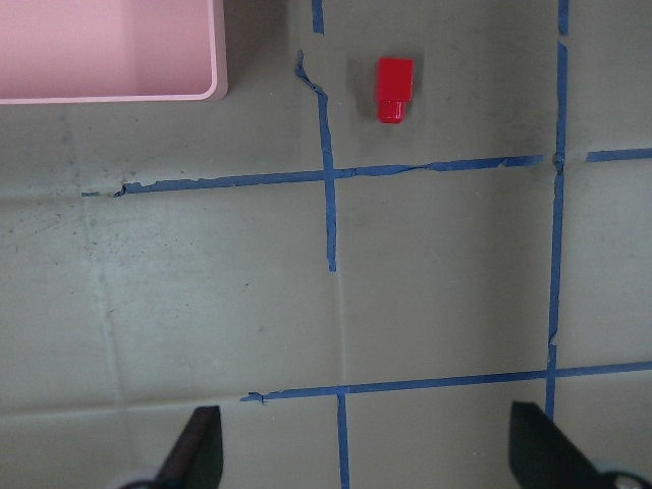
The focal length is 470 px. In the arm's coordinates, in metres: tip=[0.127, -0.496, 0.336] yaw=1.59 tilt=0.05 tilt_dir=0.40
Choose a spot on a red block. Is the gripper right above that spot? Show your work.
Red block: at (394, 88)
Spot straight below the gripper: (334, 253)
Offset right in the image: about 0.057 m
Offset up in the image: about 0.161 m
Image right, in the arm's axes = (cos(yaw), sin(yaw)) = (cos(1.59), sin(1.59)) = (-0.019, 1.000)
Image up, in the arm's axes = (-sin(yaw), cos(yaw)) = (-1.000, -0.019)
Move = offset right * image right + offset up * image up = 0.057 * (-0.019, 1.000) + 0.161 * (-1.000, -0.019) = (-0.162, 0.054) m
Target = tip + move = (0.127, -0.496) + (-0.162, 0.054) = (-0.035, -0.442) m
Distance to move = sqrt((-0.162)^2 + 0.054^2) = 0.171 m
Lined up (within 0.02 m)? 0.171 >= 0.02, so no
